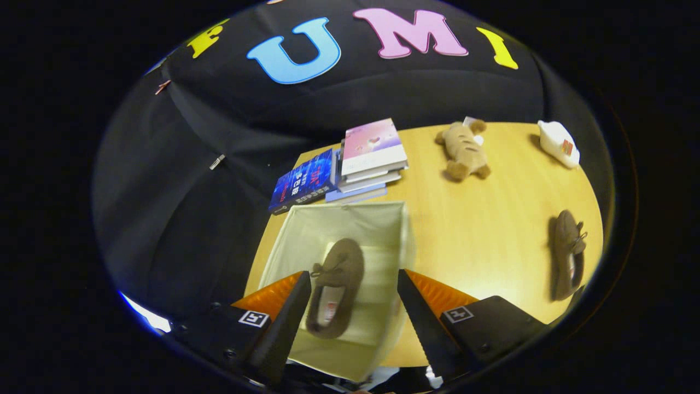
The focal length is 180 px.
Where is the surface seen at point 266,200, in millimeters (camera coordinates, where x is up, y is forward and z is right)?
(28, 1009, -545)

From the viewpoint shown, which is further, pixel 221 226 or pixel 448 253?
pixel 221 226

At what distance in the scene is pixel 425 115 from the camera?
575 mm

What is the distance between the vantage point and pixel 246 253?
813mm

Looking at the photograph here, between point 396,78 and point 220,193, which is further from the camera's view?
point 220,193

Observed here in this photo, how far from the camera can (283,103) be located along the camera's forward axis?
1.903ft

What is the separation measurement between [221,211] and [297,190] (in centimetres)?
54.4

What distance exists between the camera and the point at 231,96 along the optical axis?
0.508 m

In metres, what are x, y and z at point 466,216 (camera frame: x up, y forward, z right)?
(-0.032, 0.335, 0.242)

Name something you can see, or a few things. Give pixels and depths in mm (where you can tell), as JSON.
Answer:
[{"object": "storage box", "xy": [307, 230], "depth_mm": 336}, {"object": "plush toy", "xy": [465, 151], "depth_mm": 365}, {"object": "tabletop", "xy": [492, 218], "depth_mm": 303}, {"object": "white bottle", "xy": [558, 143]}]

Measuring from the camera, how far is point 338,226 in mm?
328

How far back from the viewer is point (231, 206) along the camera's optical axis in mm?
793

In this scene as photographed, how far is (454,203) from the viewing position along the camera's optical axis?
0.367 meters

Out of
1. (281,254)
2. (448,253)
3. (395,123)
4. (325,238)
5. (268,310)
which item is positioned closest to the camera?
(268,310)

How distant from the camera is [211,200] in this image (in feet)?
2.269

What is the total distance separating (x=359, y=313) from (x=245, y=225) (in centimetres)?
83.7

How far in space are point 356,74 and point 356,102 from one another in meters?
0.132

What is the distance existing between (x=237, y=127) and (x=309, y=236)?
0.798 meters
